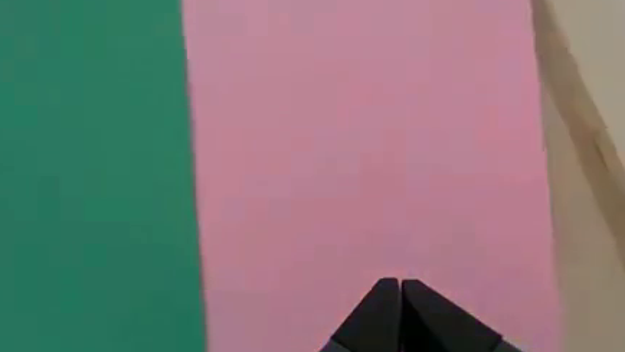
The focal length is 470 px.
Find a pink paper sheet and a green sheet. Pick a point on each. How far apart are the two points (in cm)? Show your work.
Pink paper sheet: pixel (365, 84), depth ≈ 15.8 cm
Green sheet: pixel (51, 312), depth ≈ 14.2 cm
Difference in the image plane ≈ 12.1 cm
Depth difference = 15.8 − 14.2 = 1.6 cm
Straight-line distance = √(difference in the image plane² + depth difference²) = √(12.1² + 1.6²) = 12.2 cm
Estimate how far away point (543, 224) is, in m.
0.143
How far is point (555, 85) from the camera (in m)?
0.156
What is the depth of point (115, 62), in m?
0.164
